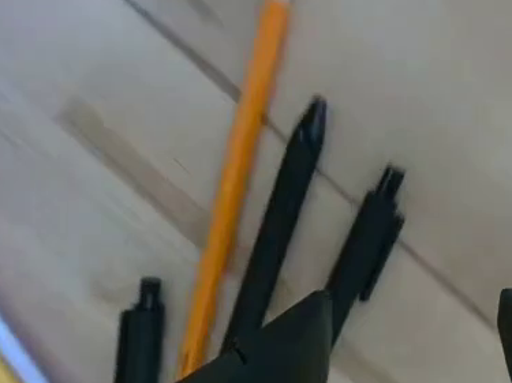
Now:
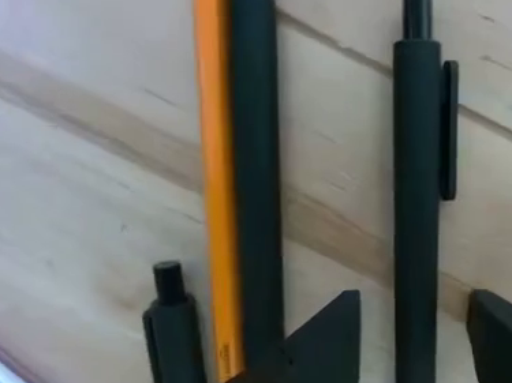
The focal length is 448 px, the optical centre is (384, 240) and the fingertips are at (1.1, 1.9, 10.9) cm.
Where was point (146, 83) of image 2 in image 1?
[174, 152]
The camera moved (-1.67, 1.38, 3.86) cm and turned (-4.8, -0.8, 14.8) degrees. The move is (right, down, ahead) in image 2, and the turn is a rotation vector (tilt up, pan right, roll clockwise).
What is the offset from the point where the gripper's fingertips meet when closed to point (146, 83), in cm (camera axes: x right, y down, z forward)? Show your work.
In image 1: (174, 152)
Lens distortion: small
With the camera's turn undone = (174, 152) rotated by (4.8, 0.8, -14.8) degrees = (158, 170)
Shift in y = 170 - 83 = 87 px
Pixels from centre = 170 - 240 = -70 px
Depth = (focal length * move down - pixels from centre * move ahead) / shift = (448 * 1.38 - (-70) * 3.86) / 87 = (618.24 - (-270.2)) / 87 = 888.44 / 87 = 10.2 cm
Right of the camera = (x - centre x) * depth / focal length = (146 - 384) * 10.2 / 448 = -5.4 cm
Down from the camera = (y - centre y) * depth / focal length = (83 - 240) * 10.2 / 448 = -3.6 cm
Offset = (right, down, depth) - fingertips = (-5.4, -3.6, 10.2) - (1.1, 1.9, 10.9) = (-6.5, -5.5, -0.7) cm
Between the fingers? no
